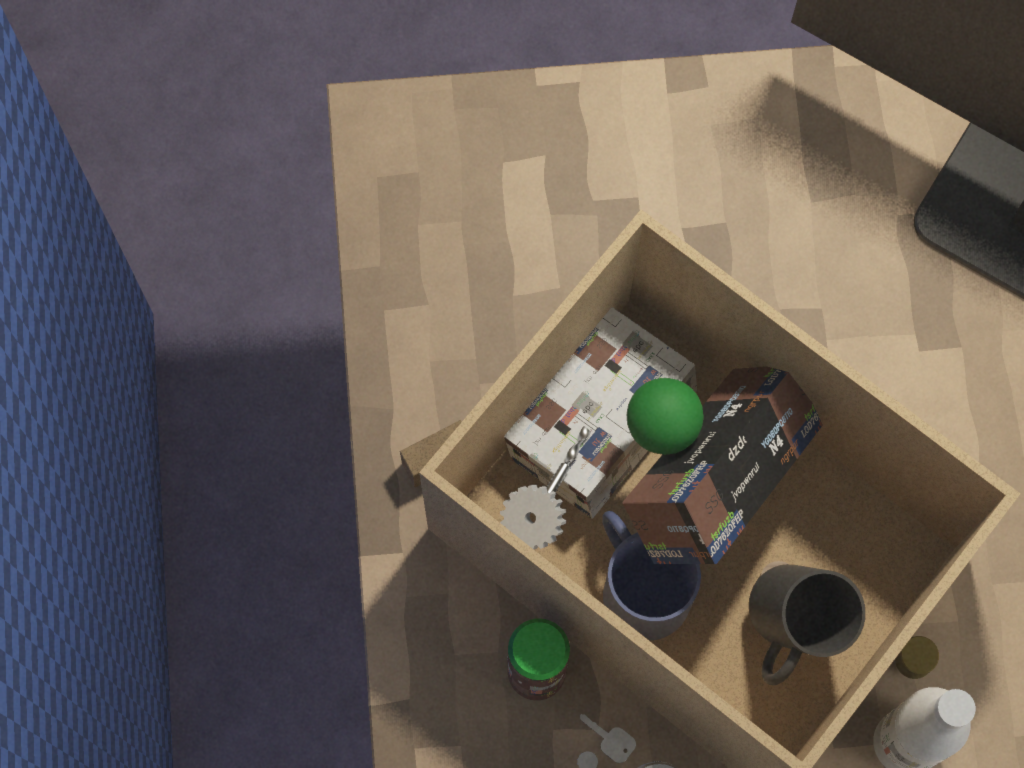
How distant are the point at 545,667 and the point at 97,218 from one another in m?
0.85

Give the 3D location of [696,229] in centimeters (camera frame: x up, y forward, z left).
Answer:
(14.9, 213.9, -17.8)

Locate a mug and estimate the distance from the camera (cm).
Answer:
(646,584), 203.6 cm

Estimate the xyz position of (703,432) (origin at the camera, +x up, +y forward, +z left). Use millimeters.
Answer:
(-42, 1940, -168)

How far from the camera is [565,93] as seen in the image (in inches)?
85.75

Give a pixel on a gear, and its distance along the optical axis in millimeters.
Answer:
(544, 513), 1957 millimeters

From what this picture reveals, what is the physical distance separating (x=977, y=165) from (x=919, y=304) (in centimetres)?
15.2

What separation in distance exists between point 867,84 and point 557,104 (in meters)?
0.31

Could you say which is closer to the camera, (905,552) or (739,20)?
(905,552)

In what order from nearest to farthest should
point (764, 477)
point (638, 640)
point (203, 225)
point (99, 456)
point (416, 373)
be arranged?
point (638, 640) → point (764, 477) → point (416, 373) → point (99, 456) → point (203, 225)

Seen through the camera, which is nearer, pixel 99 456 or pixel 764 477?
pixel 764 477

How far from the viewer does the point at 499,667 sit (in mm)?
2022

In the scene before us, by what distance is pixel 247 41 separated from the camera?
2954 millimetres

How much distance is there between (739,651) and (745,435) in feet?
0.74

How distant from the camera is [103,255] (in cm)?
246.6

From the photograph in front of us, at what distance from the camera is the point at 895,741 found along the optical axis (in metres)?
1.90

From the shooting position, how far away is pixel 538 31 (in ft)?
9.71

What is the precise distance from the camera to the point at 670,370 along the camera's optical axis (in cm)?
201.9

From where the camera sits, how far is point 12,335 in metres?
1.91
